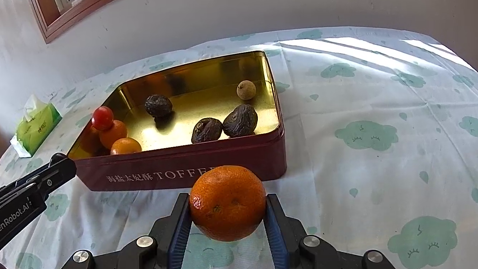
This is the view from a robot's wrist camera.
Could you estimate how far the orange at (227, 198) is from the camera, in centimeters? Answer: approximately 10.3 cm
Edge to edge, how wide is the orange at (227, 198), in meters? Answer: approximately 0.038 m
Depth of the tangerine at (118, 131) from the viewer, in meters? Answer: approximately 0.261 m
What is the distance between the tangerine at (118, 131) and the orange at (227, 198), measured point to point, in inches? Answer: approximately 8.5 in
